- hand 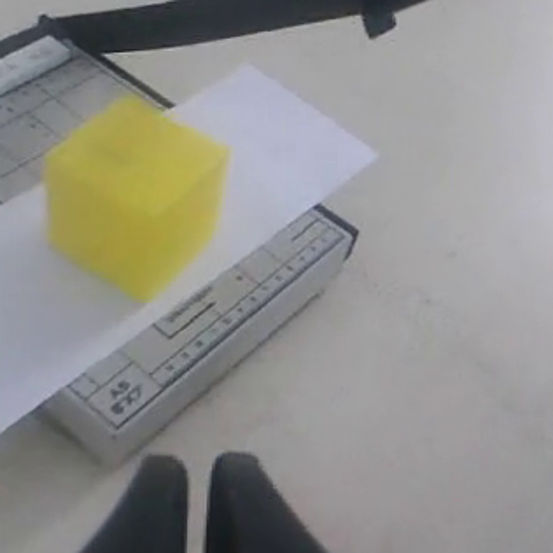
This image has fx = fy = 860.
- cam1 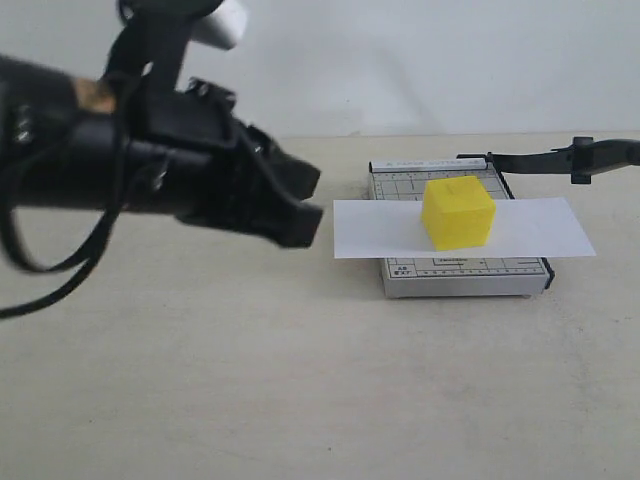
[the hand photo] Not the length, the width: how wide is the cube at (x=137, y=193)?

9.0 centimeters

